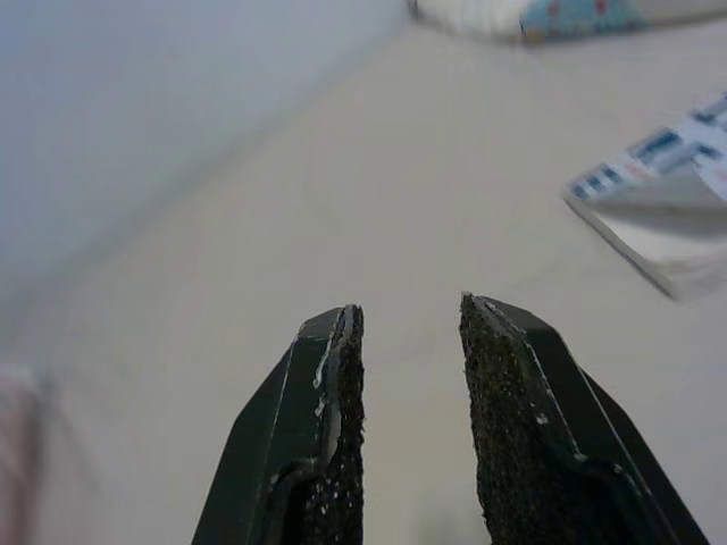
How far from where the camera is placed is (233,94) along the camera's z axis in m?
0.841

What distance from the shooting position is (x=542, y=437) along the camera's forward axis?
0.208ft

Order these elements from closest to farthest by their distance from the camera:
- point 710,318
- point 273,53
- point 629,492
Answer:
point 629,492 → point 710,318 → point 273,53

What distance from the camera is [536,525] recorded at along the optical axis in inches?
2.60

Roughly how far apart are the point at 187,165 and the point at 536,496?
91.2 centimetres

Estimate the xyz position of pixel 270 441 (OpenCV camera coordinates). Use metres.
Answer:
(-0.013, 0.023, 0.064)

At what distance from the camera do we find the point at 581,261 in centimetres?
39.3

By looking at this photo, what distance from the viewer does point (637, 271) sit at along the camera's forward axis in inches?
14.30

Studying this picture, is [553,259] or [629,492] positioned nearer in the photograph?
[629,492]

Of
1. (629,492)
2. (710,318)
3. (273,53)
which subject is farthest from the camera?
(273,53)

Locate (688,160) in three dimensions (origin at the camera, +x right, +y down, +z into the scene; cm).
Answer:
(27.6, -9.6, 39.7)

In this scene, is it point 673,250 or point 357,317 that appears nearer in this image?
point 357,317

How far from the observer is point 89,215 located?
857mm

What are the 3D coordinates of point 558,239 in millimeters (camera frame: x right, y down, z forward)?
(171, -30, 417)

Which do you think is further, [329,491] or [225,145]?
[225,145]

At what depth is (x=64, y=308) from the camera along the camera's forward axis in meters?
0.807

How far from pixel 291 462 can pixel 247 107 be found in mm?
890

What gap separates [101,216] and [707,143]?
2.995ft

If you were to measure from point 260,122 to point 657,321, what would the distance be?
754 mm

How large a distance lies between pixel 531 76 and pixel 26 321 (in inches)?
36.22

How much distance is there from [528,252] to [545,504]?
38.3 centimetres

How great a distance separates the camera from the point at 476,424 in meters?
0.099

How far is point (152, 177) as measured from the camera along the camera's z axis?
2.827ft
